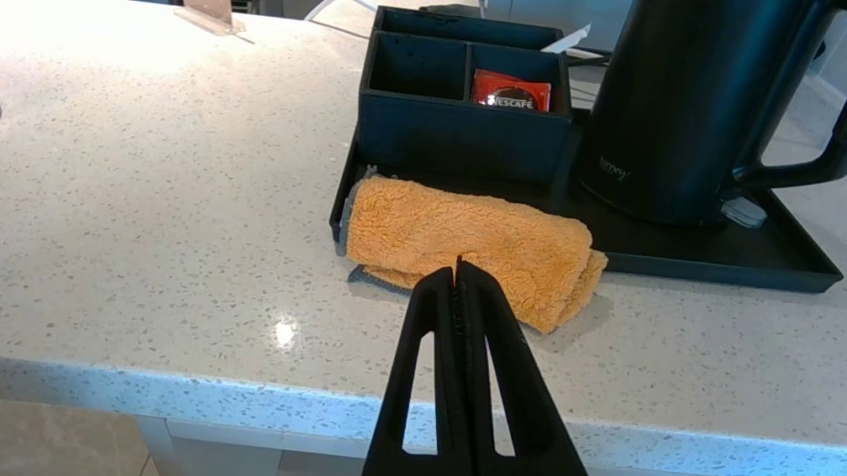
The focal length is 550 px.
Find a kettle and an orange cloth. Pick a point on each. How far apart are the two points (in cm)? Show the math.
Kettle: at (713, 55), depth: about 33.8 cm
Orange cloth: at (422, 225), depth: about 31.8 cm
Gap in the image plane: about 21.4 cm
Depth gap = 33.8 - 31.8 = 2.0 cm
Straight-line distance = sqrt(gap in the image plane^2 + depth gap^2) = sqrt(21.4^2 + 2.0^2) = 21.5 cm
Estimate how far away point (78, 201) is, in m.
0.372
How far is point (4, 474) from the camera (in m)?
1.070
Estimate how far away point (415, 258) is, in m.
0.323
